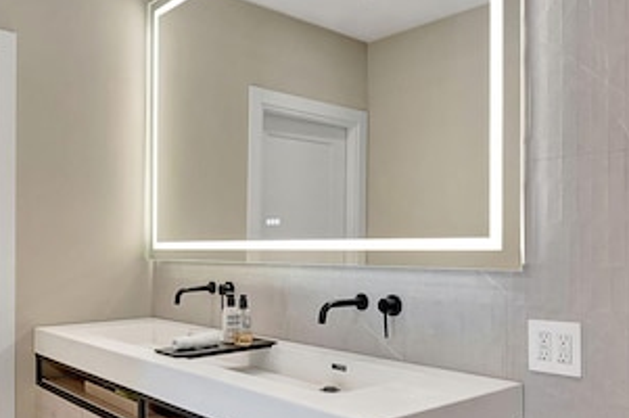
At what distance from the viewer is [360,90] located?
6.91 ft

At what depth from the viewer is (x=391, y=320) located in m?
1.90

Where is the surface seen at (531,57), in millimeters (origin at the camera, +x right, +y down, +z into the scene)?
(532, -365, 1683)

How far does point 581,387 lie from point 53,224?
216 centimetres

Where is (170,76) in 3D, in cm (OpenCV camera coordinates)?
(-67, -60, 294)

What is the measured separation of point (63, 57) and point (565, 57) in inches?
82.1

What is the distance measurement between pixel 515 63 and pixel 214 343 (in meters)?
1.26

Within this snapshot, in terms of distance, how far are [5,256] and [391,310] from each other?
166 cm

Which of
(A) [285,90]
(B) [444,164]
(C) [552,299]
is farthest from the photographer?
(A) [285,90]

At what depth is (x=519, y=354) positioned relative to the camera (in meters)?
1.62

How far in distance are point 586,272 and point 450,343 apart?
41cm

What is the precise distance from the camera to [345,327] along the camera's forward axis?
2044 millimetres

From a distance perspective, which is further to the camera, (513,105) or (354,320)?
(354,320)

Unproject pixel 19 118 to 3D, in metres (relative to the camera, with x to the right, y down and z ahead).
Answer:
(-1.25, -0.38, 2.63)

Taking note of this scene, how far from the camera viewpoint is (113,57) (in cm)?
296

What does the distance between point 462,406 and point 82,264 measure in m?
1.95

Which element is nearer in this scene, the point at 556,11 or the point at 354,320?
the point at 556,11

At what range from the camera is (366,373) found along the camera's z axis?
1.79 metres

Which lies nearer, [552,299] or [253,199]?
[552,299]

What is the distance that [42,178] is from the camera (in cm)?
267

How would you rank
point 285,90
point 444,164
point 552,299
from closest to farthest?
point 552,299 < point 444,164 < point 285,90

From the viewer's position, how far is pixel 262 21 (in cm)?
253

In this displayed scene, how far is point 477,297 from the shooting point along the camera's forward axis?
1712 mm
